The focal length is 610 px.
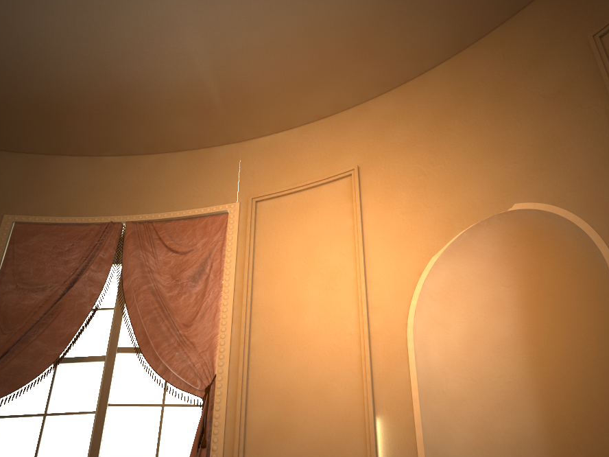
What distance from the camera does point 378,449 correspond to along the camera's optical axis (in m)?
2.54

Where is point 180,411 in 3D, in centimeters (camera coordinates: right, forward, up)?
(-66, 324, -97)

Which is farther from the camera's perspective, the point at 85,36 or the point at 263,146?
the point at 263,146

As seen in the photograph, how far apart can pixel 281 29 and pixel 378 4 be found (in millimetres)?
525

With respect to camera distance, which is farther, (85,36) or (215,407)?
(85,36)

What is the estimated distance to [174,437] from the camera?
316cm

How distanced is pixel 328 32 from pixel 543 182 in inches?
55.8

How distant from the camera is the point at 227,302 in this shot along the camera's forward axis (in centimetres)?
332

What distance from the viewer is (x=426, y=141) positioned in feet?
10.7

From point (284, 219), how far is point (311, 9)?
44.4 inches

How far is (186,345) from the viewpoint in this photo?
325cm

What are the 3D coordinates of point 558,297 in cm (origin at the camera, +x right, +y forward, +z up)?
(119, 277, -32)

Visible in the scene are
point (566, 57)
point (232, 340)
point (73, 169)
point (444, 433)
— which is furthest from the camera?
point (73, 169)

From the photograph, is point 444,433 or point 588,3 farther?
point 588,3

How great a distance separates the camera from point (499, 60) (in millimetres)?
3146

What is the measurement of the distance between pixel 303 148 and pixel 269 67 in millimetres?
524

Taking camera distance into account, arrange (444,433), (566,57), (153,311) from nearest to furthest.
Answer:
(444,433)
(566,57)
(153,311)

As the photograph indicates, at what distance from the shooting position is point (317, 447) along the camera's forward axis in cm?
269

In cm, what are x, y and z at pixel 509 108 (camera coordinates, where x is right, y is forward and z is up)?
(101, 295, 59)

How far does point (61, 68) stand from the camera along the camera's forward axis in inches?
139

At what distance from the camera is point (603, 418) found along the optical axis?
2.43m

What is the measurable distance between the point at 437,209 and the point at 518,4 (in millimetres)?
1164

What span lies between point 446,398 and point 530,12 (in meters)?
1.99
